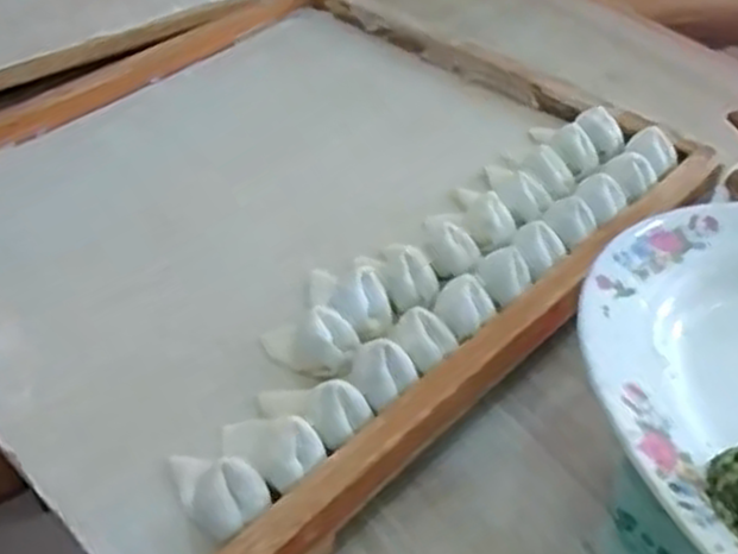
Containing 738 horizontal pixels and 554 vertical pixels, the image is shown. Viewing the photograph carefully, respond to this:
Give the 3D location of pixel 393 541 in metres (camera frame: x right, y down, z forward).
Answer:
(0.011, 0.122, 0.449)

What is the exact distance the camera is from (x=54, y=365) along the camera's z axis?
52.0 centimetres

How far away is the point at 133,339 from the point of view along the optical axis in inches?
21.00

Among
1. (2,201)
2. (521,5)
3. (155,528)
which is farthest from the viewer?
(521,5)

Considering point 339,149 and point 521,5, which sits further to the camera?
point 521,5

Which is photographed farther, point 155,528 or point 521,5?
point 521,5

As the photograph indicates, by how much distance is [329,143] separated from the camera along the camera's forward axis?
67.6cm

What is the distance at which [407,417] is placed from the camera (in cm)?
45.2

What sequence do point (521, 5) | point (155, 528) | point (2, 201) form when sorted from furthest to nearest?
point (521, 5) → point (2, 201) → point (155, 528)

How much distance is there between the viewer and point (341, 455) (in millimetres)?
436

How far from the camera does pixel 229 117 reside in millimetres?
702

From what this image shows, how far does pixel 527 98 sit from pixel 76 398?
389 mm

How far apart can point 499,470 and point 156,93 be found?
0.416 meters

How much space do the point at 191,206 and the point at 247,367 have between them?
0.154 m

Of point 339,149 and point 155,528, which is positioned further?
point 339,149

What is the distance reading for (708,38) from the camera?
826 millimetres

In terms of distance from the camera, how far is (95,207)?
622 mm

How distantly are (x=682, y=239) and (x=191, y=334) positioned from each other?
0.895 feet

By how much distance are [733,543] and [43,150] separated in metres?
0.533

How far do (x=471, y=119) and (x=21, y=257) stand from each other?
1.089 ft

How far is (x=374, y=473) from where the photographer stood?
1.440ft

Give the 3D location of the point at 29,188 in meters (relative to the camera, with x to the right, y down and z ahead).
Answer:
(-0.243, -0.064, 0.639)

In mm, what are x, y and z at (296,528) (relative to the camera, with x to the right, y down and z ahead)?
(-32, 107, 411)
